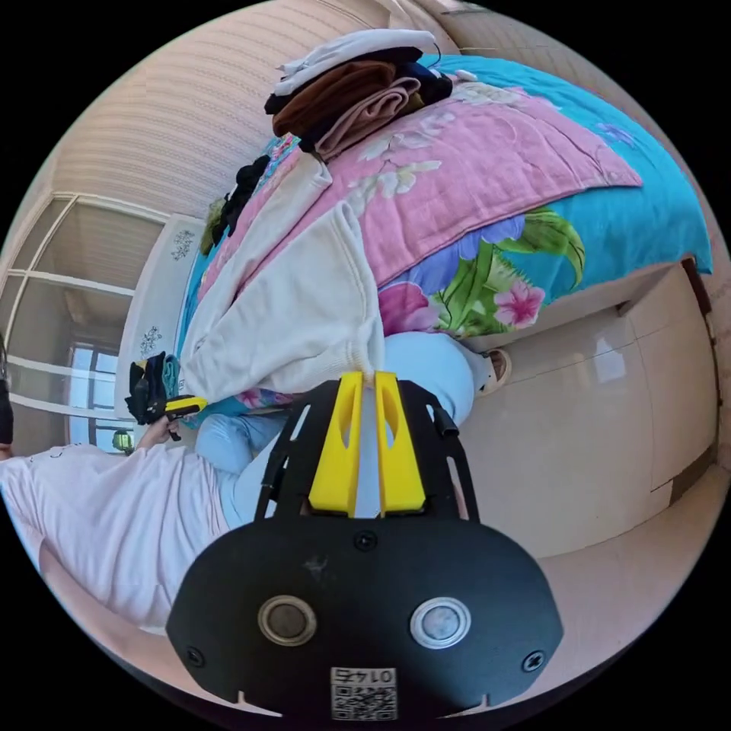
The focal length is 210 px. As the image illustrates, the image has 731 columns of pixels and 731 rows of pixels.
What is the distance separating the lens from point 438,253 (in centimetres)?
18.1

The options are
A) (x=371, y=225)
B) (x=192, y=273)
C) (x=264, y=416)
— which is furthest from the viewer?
(x=192, y=273)

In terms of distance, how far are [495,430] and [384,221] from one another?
1.994 feet

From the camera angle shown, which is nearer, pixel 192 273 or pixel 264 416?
pixel 264 416

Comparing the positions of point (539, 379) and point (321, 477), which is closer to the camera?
point (321, 477)

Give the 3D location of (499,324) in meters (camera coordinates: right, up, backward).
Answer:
(0.154, 0.057, -0.218)

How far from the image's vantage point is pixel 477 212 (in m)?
0.15

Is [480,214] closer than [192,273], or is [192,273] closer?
[480,214]

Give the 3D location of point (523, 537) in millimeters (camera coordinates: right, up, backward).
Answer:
(475, -498, -424)

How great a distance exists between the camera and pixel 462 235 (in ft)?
0.54

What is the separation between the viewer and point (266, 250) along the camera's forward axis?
14.62 inches

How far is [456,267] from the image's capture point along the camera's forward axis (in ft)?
0.59

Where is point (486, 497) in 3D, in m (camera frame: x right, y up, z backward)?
(0.367, -0.381, -0.529)

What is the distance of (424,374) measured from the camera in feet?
0.66

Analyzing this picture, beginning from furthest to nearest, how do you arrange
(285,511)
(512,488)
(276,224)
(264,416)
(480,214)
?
1. (264,416)
2. (512,488)
3. (276,224)
4. (480,214)
5. (285,511)

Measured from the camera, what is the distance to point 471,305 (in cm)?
21.1

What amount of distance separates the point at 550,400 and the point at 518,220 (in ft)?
1.82

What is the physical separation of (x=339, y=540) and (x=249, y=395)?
54.0cm

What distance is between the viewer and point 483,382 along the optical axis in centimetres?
53.2

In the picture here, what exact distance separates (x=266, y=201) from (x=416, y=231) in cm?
61.1

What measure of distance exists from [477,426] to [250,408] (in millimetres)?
661

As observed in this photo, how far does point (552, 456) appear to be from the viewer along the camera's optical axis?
1.441ft

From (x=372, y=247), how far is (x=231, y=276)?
0.55 meters
